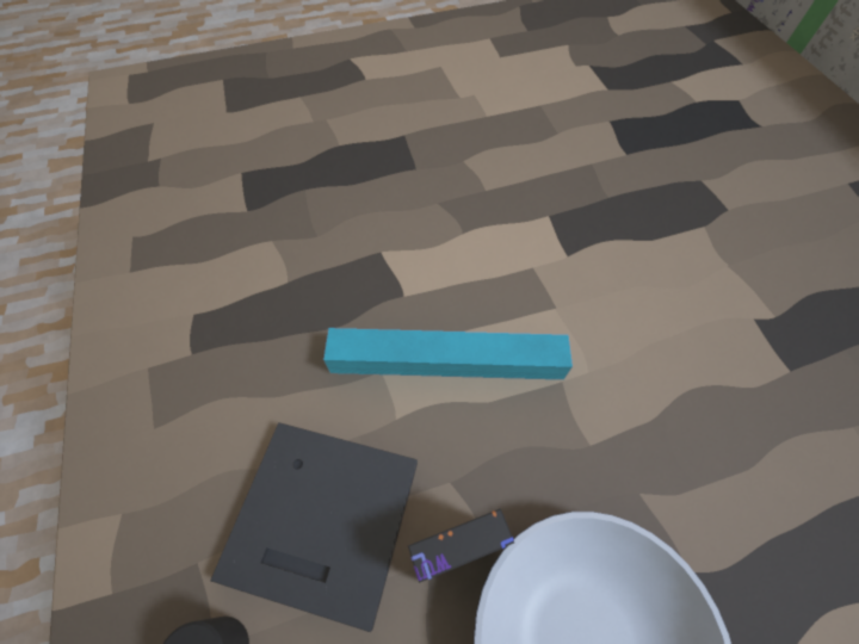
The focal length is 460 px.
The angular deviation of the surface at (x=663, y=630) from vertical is 53°.
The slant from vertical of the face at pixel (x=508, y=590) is 43°.
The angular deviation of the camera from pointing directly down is 29°.
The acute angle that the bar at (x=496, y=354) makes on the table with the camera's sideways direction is 2°.
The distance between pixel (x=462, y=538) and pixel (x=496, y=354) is 12 centimetres.
